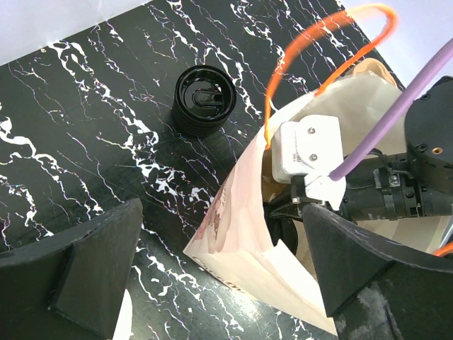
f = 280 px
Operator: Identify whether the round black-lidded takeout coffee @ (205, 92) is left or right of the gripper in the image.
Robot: Left.
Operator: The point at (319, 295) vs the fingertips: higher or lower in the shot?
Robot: Lower.
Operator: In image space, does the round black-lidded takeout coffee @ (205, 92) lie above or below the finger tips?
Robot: Above.
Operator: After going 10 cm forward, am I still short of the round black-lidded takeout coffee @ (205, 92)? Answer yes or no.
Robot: Yes.
